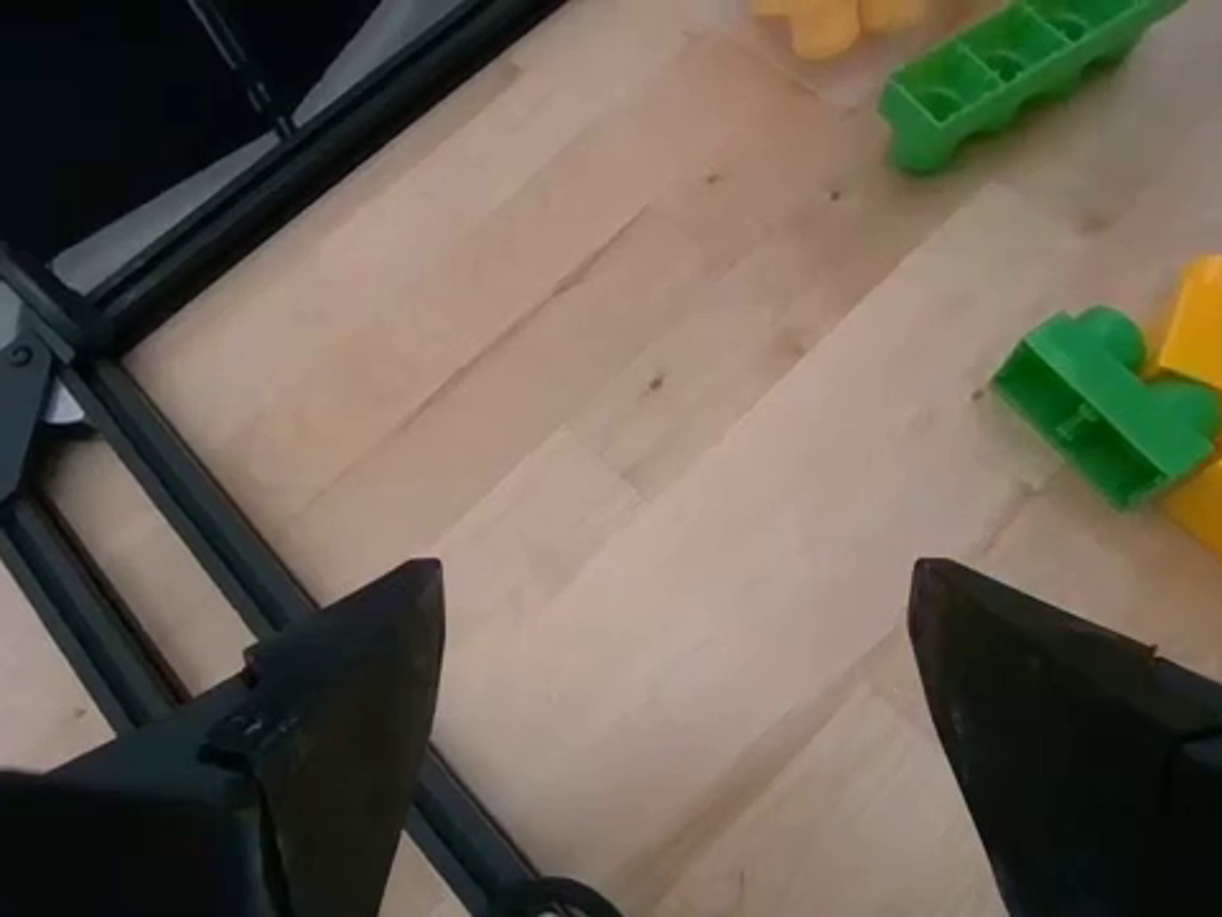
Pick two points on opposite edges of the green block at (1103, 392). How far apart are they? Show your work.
Real size ≈ 6.4 cm
Endpoints: (1034, 328), (1187, 470)
Apparent size = √((1187 - 1034)² + (470 - 328)²) = 209 px
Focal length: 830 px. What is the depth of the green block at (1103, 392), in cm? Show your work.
Distance = focal length · real size / apparent size = 830 · 6.4 / 209 = 25.4 cm
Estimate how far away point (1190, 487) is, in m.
0.264
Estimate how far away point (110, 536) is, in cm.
31.9
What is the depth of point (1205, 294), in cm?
27.6
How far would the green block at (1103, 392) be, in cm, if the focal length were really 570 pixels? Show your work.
Distance = focal length · real size / apparent size = 570 · 6.4 / 209 = 17.5 cm
